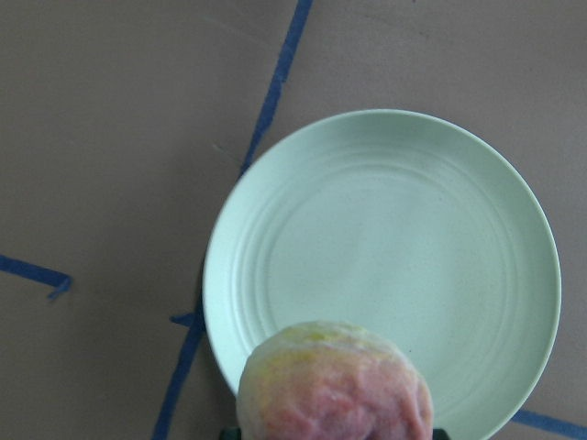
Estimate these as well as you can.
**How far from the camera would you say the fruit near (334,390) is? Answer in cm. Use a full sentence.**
The range from the camera to the fruit near (334,390) is 15.4 centimeters.

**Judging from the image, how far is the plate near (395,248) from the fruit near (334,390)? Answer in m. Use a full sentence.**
The plate near (395,248) and the fruit near (334,390) sit about 0.157 meters from each other.

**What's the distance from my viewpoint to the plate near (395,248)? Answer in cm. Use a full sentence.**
The camera is separated from the plate near (395,248) by 29.5 centimeters.

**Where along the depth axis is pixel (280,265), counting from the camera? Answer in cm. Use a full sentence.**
Measured from the camera, pixel (280,265) is 28.7 centimeters away.

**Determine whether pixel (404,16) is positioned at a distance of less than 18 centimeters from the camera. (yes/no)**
no

